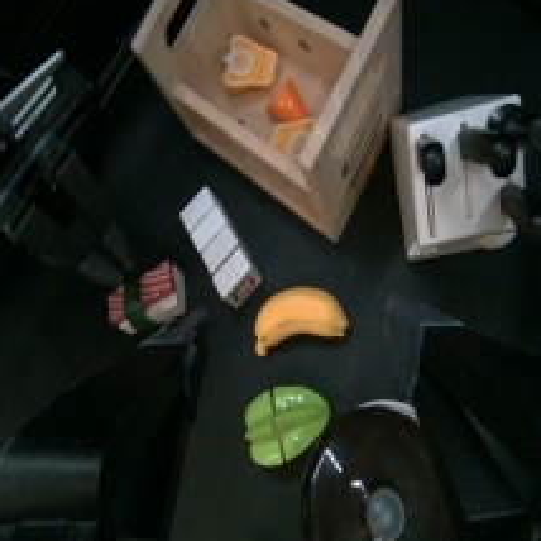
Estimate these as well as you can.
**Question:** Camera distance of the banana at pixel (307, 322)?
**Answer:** 37.1 cm.

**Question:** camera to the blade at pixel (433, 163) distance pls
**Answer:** 21.7 cm.

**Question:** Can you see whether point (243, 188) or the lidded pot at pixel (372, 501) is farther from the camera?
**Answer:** Point (243, 188).

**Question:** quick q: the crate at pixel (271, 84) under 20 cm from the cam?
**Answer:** No.

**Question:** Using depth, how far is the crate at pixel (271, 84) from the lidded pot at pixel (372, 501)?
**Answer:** 33.8 cm.

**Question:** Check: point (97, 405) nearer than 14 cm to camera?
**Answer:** Yes.

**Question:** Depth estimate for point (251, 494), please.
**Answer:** 37.8 cm.

